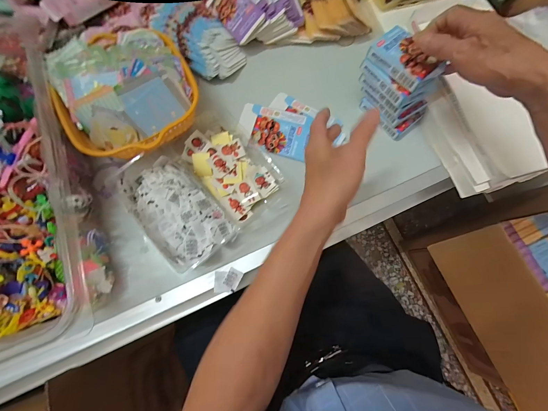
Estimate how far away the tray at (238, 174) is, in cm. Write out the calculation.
Edge pixels: (196, 129), (265, 199)
Physical span ≈ 16.2 cm
Span in the image = sqrt((265 - 196)^2 + (199 - 129)^2) = 98 px
Focal length ≈ 250 px
Distance = focal length * physical span / span in the image = 250 * 16.2 / 98 = 41.3 cm
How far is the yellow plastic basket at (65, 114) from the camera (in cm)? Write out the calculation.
Edge pixels: (49, 94), (199, 94)
Physical span ≈ 23.4 cm
Span in the image = 199 - 49 = 150 px
Distance = focal length * physical span / span in the image = 250 * 23.4 / 150 = 39.0 cm
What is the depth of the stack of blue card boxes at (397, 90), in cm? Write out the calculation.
Edge pixels: (444, 62), (385, 130)
Physical span ≈ 14.7 cm
Span in the image = sqrt((444 - 385)^2 + (130 - 62)^2) = 90 px
Distance = focal length * physical span / span in the image = 250 * 14.7 / 90 = 40.8 cm
